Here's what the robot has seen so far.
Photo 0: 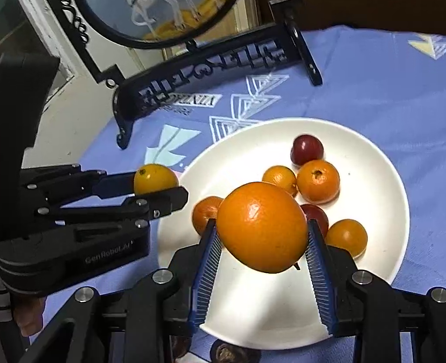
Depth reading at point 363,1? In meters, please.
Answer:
Estimated at 0.751m.
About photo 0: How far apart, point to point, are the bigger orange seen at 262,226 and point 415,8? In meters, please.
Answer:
Just about 1.077m.
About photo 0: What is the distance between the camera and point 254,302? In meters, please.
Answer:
Around 0.234m.
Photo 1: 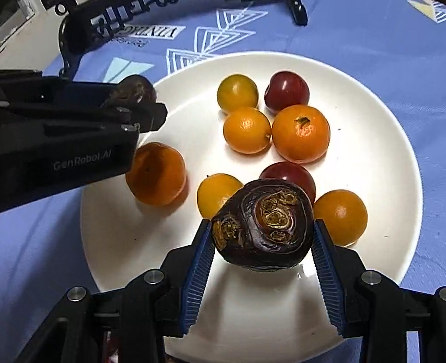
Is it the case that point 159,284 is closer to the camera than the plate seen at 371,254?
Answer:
yes
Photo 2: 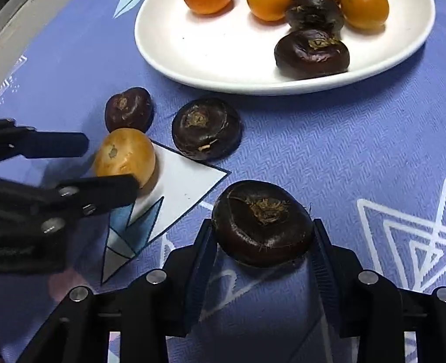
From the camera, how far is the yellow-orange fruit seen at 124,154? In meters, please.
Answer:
I'd say 0.153m.
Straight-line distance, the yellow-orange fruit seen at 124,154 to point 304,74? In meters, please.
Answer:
It comes to 0.116m.
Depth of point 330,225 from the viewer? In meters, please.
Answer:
Depth: 0.131m.
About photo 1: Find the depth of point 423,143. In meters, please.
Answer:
0.185m, roughly.
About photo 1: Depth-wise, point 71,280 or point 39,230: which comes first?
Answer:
Closer: point 71,280
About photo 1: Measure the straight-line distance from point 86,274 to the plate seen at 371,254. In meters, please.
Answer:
They're about 0.226m apart.
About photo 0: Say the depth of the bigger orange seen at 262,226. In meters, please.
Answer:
Roughly 0.101m.
